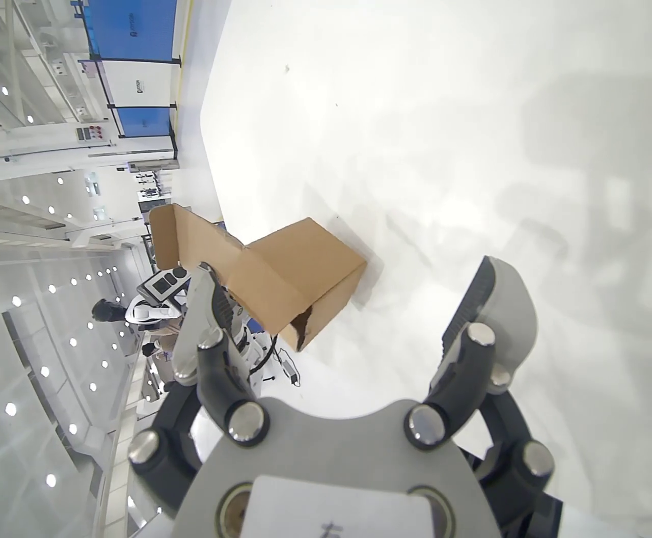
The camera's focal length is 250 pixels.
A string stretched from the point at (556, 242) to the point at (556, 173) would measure 0.037 meters.
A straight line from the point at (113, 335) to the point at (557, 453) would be 7.159 meters long.
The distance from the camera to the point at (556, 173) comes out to 0.125 meters.
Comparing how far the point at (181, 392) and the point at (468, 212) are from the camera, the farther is the point at (468, 212).
